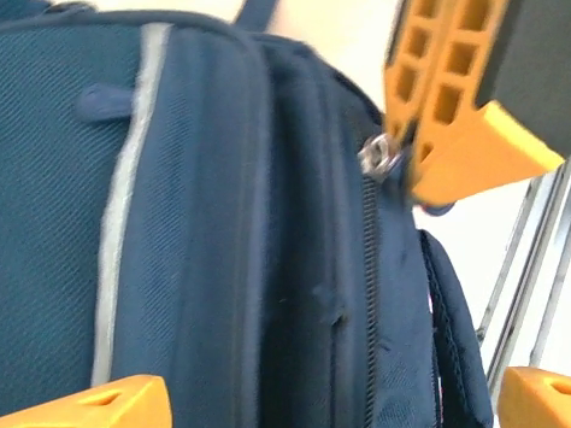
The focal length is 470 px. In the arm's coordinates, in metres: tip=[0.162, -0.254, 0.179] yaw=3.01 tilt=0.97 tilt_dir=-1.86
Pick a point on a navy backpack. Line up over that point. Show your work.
Navy backpack: at (165, 212)
Spot straight below the gripper: (305, 415)
Error right in the picture: about -0.045 m
Error up in the picture: about 0.055 m
Picture right, in the arm's axes = (cos(yaw), sin(yaw)) = (cos(3.01), sin(3.01)) = (-0.991, 0.131)
Picture up, in the arm's axes = (-sin(yaw), cos(yaw)) = (-0.131, -0.991)
Move = error right * picture right + error up * picture up = -0.045 * (-0.991, 0.131) + 0.055 * (-0.131, -0.991) = (0.037, -0.060) m
Goal = tip + move = (0.162, -0.254) + (0.037, -0.060) = (0.199, -0.314) m
Length of the move = sqrt(0.037^2 + (-0.060)^2) = 0.070 m
Lined up before moving (within 0.02 m)? 0.070 >= 0.02, so no
